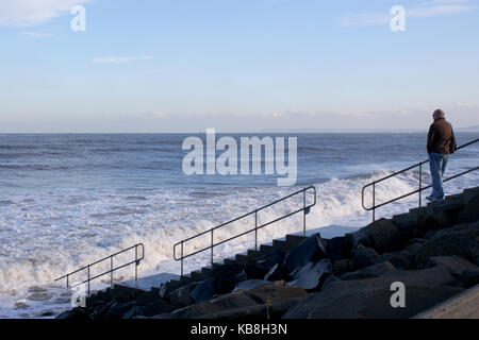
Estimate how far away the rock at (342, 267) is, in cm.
762.9
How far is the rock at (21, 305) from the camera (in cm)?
1160.9
